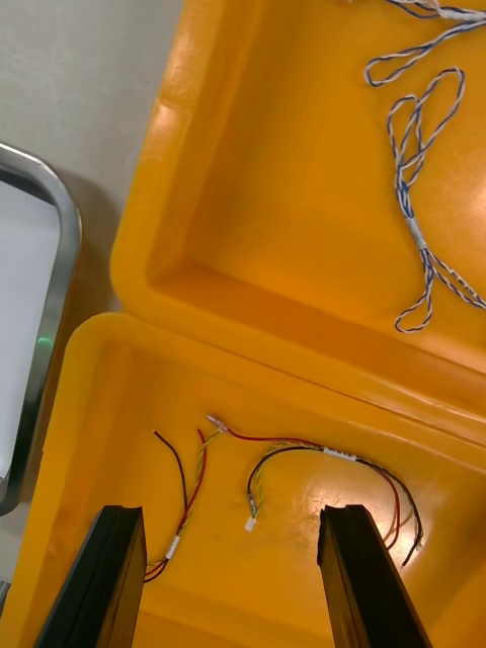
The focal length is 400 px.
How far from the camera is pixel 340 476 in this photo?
0.288 m

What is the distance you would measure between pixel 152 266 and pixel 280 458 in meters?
0.173

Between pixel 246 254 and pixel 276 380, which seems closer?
pixel 276 380

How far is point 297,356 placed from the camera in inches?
7.57

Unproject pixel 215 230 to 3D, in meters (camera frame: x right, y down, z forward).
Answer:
(-0.012, -0.056, 0.240)

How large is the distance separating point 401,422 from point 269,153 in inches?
6.31

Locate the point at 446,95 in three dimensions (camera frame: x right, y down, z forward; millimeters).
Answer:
(111, -119, 207)

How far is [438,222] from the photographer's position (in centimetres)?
22.8

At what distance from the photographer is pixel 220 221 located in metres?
0.238

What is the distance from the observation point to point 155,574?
1.072 ft

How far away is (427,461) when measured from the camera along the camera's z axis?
27.9 centimetres

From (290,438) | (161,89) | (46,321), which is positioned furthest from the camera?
(290,438)

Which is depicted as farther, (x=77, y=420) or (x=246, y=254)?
(x=246, y=254)

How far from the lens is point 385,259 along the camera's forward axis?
0.778 ft

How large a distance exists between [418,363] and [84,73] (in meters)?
0.249

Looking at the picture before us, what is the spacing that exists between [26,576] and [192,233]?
0.792 ft

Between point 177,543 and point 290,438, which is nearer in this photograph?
point 290,438

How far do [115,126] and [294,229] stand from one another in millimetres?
118

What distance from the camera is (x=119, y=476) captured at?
0.991 feet

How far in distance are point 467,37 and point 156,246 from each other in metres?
0.187

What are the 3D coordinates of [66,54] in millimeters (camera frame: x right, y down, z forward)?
(-92, -147, 216)

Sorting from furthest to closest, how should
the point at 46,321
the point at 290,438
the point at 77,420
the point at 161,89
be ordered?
the point at 290,438 > the point at 46,321 > the point at 77,420 > the point at 161,89

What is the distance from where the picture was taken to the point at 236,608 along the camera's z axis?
0.337 meters
